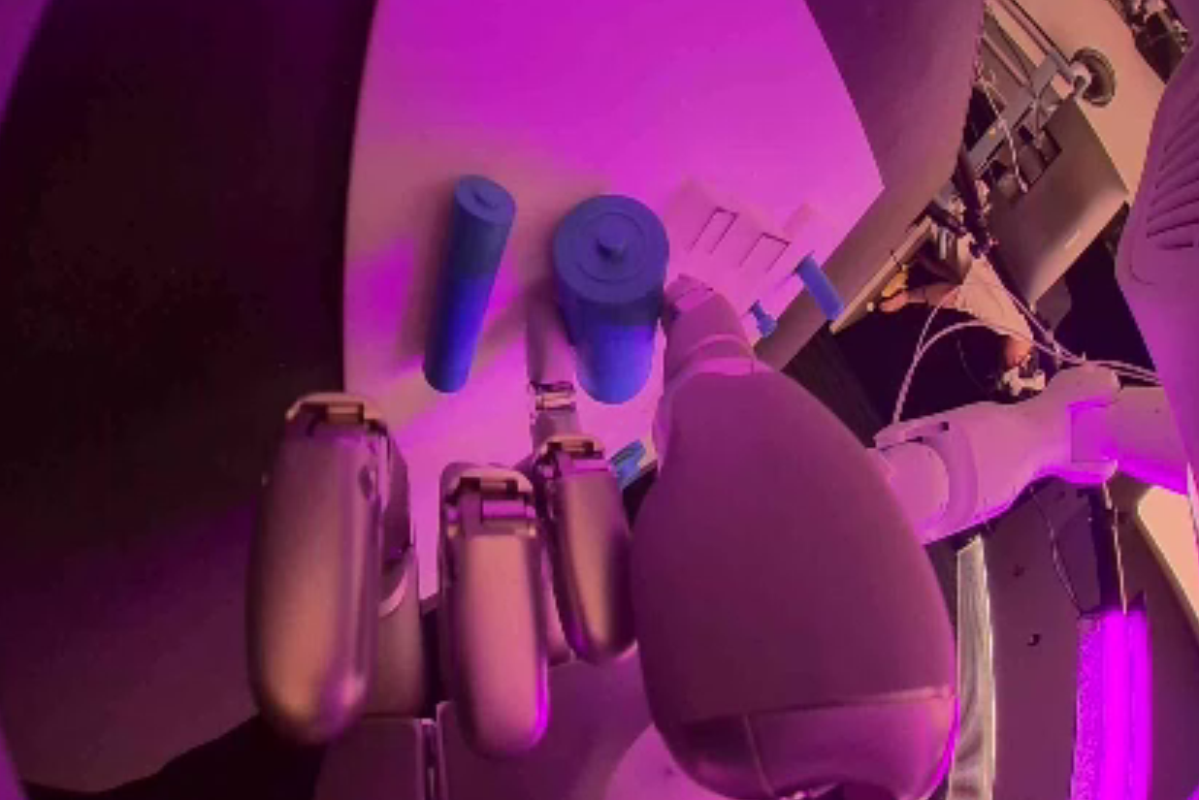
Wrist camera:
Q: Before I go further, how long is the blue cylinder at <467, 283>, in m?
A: 0.049 m
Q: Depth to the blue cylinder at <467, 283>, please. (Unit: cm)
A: 8.1 cm
